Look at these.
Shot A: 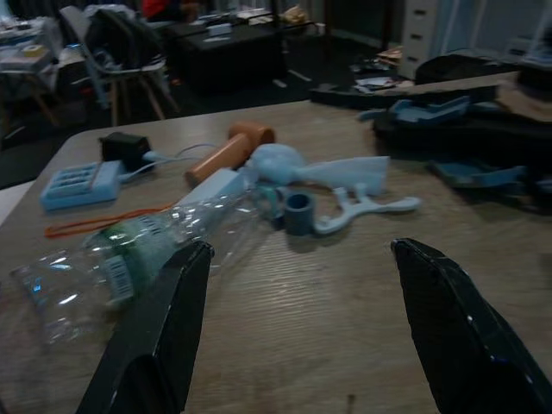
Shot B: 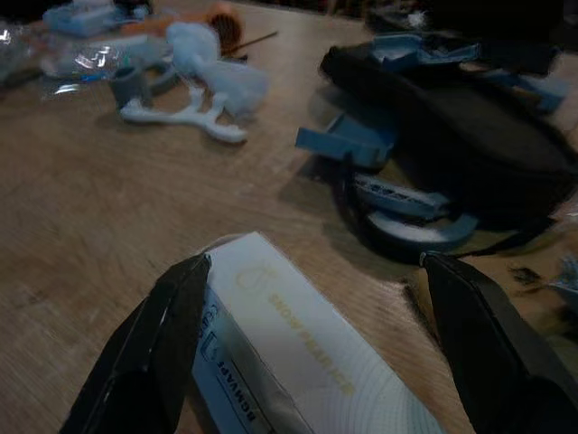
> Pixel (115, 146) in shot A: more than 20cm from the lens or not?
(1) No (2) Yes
2
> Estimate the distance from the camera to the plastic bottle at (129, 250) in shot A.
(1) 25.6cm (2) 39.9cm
1
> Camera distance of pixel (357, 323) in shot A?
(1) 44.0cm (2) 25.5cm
2
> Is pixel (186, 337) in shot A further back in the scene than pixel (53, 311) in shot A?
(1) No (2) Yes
1
